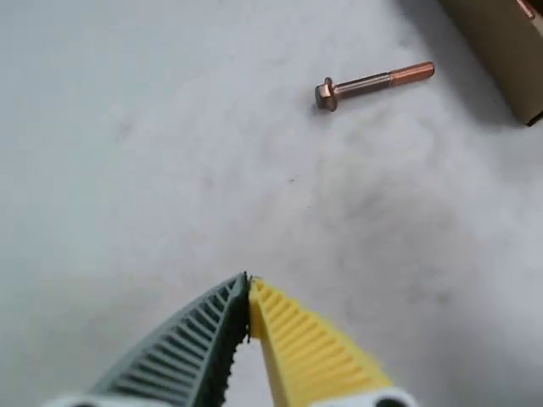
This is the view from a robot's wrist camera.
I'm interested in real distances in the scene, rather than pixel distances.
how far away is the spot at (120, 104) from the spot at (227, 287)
Best guess: 0.190 m.
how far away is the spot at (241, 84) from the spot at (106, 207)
Best guess: 0.118 m.
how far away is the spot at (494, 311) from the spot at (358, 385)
Best guess: 0.162 m.
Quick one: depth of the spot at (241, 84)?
The camera is 0.251 m from the spot at (241, 84).
